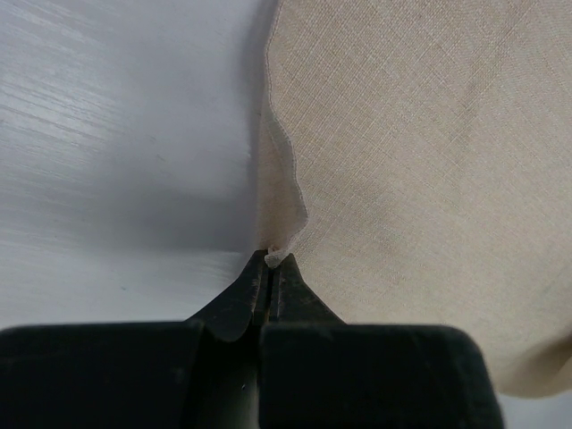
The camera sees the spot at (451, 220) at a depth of 18.1 cm.
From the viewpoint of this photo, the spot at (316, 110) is 13.2 cm away.
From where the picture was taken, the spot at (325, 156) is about 14.3 cm away.
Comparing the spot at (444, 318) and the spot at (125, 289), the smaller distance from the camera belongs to the spot at (125, 289).
